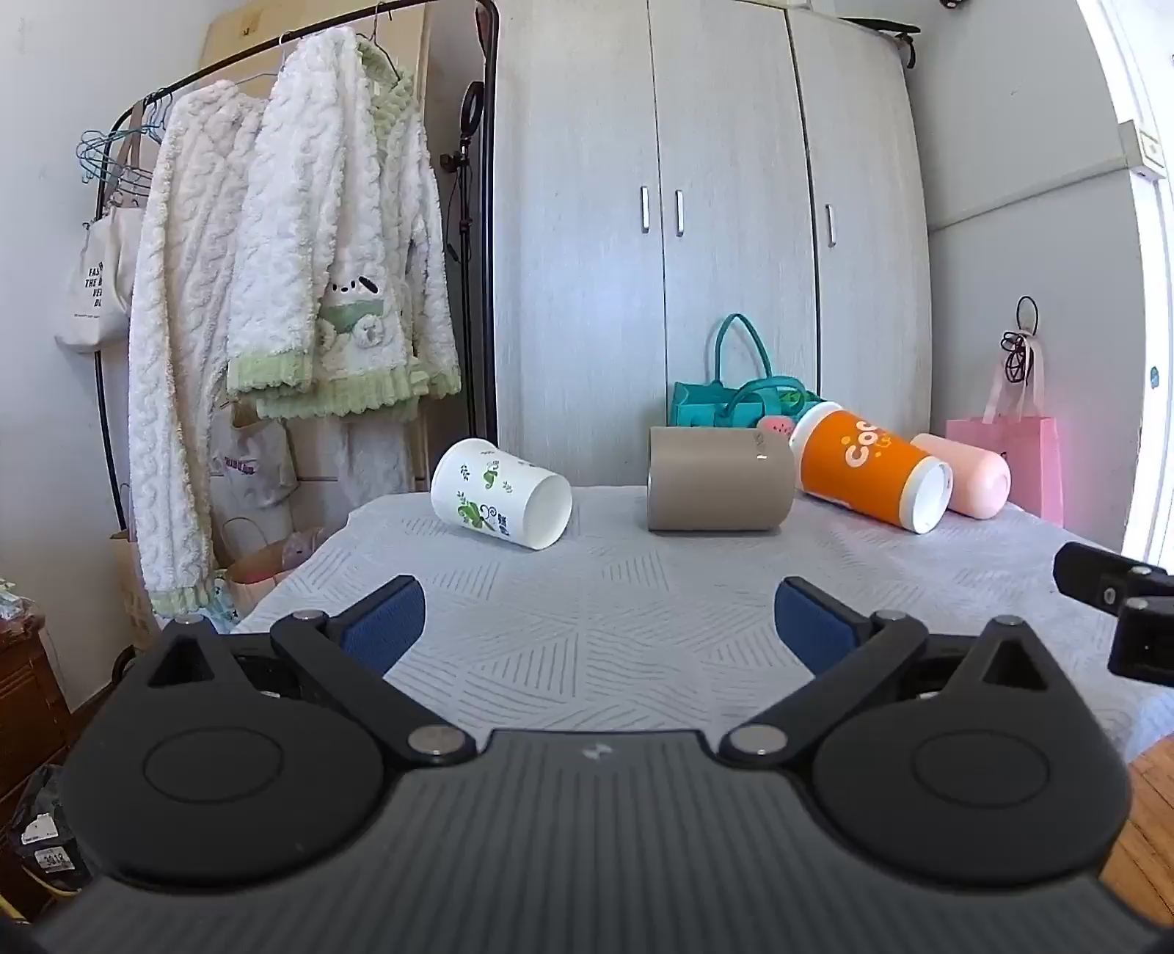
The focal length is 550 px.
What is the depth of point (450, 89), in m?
1.185
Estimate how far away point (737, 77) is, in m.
1.004
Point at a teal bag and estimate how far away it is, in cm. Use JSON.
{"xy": [698, 405], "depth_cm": 92.6}
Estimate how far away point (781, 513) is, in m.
0.377
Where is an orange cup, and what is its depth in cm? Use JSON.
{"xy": [853, 465], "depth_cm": 41.1}
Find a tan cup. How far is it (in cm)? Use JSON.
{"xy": [711, 478], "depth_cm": 37.1}
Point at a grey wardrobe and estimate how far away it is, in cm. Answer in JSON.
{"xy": [695, 160], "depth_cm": 103.7}
